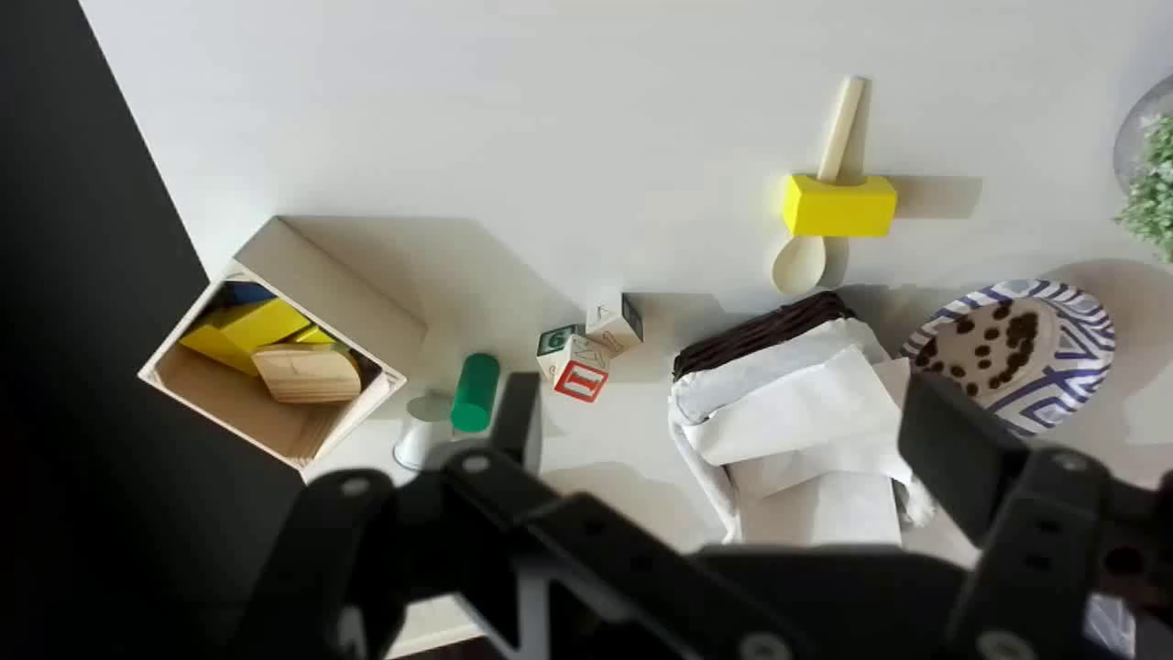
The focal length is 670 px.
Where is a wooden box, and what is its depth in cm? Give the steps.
Location: (334, 302)
Endpoints: (231, 431), (351, 272)
Size in pixels = sqrt((351 - 231)^2 + (431 - 272)^2) = 199 px
True size: about 14.4 cm
Distance from the camera = focal length * true size / size in pixels = 670 * 14.4 / 199 = 48.5 cm
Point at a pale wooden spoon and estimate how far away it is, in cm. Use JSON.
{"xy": [840, 129], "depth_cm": 41.3}
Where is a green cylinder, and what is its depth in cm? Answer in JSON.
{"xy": [475, 391], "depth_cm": 50.1}
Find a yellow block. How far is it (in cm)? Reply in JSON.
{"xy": [840, 206], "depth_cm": 41.8}
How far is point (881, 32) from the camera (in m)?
0.386
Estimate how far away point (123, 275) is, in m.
0.901
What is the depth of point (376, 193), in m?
0.449
